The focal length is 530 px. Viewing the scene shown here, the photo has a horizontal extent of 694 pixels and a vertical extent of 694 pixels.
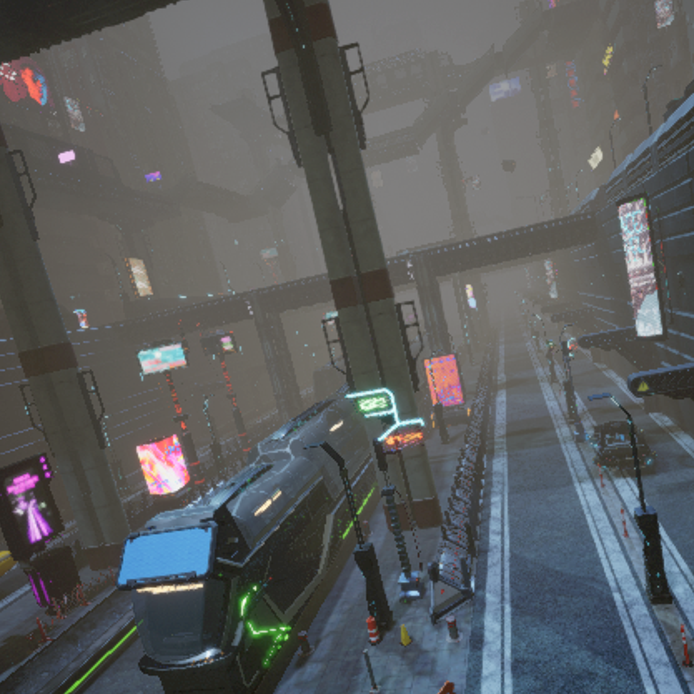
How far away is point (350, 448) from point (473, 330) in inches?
1913

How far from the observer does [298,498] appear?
17530 millimetres

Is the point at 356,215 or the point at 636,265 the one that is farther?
the point at 636,265

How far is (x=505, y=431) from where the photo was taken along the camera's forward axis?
30.7 m

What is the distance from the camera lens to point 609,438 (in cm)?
2227

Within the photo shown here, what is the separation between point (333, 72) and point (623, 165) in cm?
1919

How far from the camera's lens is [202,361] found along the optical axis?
5912 cm

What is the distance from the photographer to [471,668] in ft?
39.6

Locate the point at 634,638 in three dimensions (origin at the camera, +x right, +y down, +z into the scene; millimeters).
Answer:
(6874, 6963, 11394)

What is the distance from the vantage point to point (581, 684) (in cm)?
1054

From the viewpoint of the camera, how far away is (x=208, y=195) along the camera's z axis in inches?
2760

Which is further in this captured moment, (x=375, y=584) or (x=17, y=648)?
(x=17, y=648)

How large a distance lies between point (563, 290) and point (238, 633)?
61.1 meters

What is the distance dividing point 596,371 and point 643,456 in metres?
22.1

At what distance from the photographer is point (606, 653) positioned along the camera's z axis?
11.2 m

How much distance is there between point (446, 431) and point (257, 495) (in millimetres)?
14558

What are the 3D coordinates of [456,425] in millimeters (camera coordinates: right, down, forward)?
(7585, 5381, 34946)

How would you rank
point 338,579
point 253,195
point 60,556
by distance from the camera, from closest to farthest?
point 338,579
point 60,556
point 253,195

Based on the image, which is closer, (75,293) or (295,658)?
(295,658)

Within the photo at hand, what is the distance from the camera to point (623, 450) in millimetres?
20787

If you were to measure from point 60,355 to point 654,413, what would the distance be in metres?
28.9

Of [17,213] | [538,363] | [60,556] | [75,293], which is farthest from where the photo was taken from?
[75,293]

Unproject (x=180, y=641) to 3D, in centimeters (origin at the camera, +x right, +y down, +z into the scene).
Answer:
(-393, 718, 1308)
